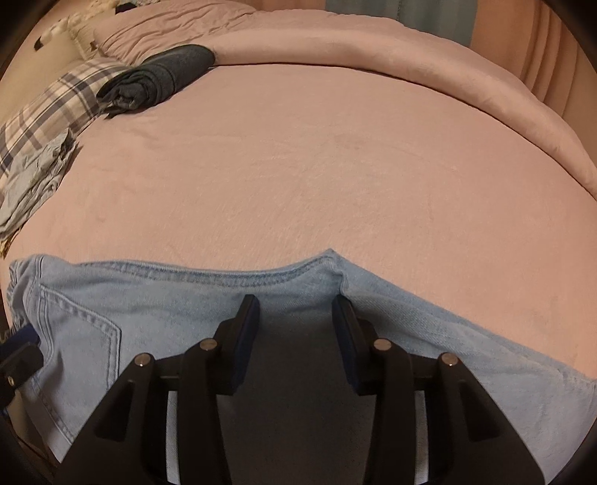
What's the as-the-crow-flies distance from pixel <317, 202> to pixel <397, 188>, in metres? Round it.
About 0.07 m
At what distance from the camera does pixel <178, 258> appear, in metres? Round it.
About 0.14 m
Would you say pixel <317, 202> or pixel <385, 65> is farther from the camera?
Pixel <385, 65>
